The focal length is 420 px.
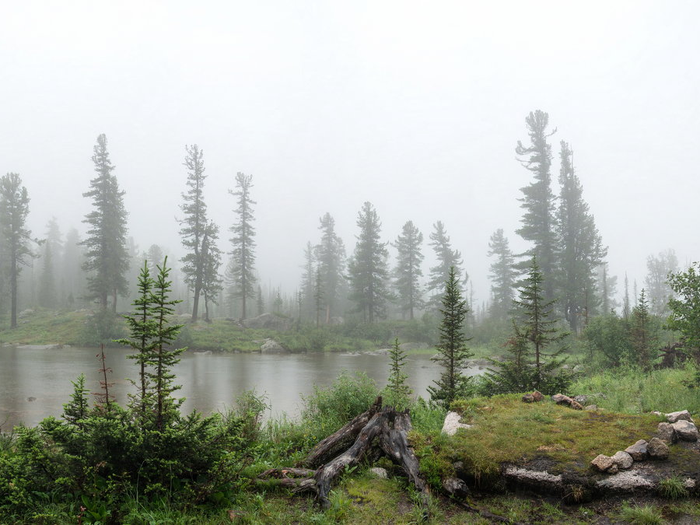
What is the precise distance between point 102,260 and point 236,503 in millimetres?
43421

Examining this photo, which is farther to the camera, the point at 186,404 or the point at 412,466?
the point at 186,404

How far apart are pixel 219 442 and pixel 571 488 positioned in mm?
4081

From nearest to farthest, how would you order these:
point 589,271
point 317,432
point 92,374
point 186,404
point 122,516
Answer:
point 122,516 < point 317,432 < point 186,404 < point 92,374 < point 589,271

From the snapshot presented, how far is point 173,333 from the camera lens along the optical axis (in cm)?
472

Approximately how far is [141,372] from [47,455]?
139 cm

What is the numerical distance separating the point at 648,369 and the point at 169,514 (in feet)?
53.8

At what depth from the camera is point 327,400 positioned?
9.06 metres

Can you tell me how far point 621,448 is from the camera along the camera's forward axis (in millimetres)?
5546

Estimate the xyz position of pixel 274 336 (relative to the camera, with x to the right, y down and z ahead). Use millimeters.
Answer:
(-7330, 7128, 40423)

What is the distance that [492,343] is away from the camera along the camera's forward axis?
120 feet

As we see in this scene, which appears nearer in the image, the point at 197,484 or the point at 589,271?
the point at 197,484

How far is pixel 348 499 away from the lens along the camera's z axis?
16.7 feet

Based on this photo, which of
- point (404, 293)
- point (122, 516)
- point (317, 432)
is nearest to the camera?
point (122, 516)

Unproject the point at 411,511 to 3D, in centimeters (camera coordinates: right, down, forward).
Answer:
(71, 288, 491)

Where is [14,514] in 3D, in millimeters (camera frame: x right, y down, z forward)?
(-3488, 2620, 4275)

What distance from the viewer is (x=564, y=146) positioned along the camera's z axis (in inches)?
1657

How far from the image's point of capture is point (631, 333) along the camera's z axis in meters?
16.2

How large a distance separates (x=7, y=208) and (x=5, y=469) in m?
54.3

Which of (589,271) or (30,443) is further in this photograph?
(589,271)

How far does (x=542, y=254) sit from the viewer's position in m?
39.3

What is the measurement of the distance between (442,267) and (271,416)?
52.3 metres

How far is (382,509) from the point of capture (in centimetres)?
494
